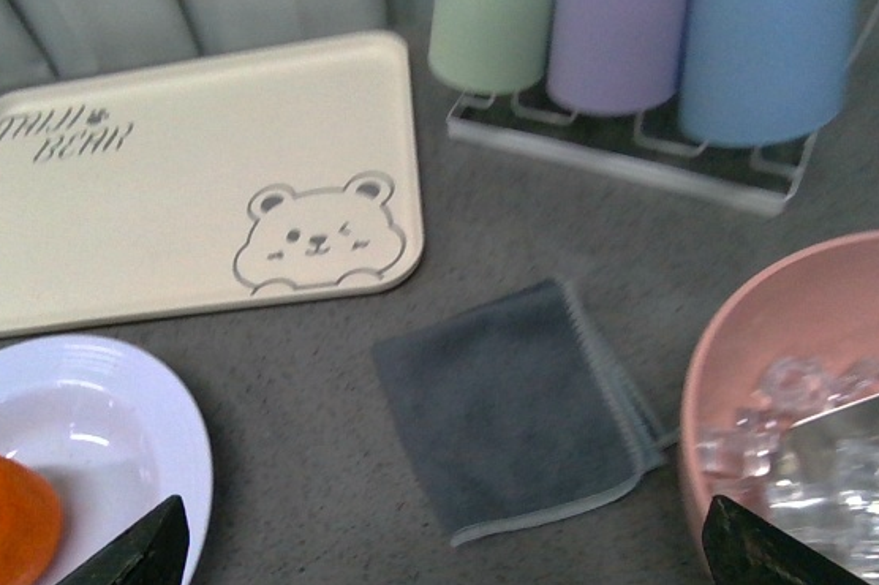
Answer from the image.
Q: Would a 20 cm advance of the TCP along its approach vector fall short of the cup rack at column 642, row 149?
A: yes
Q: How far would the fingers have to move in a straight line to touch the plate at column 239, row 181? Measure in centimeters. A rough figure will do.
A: The fingertips are 42 cm from the plate at column 239, row 181.
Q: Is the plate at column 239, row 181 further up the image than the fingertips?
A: Yes.
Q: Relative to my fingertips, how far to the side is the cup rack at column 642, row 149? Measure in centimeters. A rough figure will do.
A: It comes to 16 cm to the right.
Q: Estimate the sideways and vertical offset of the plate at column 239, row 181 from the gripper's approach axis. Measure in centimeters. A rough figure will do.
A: Aligning the claw with the plate at column 239, row 181 in the gripper frame takes 12 cm to the left and 4 cm down.
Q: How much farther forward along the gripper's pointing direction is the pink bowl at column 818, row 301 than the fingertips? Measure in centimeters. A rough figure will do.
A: Something like 17 cm.
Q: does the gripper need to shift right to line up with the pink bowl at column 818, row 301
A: yes
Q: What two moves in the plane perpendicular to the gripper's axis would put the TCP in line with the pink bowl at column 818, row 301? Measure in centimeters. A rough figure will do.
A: To line the gripper up with the pink bowl at column 818, row 301 in its own frame, it should move 18 cm to the right and 4 cm down.
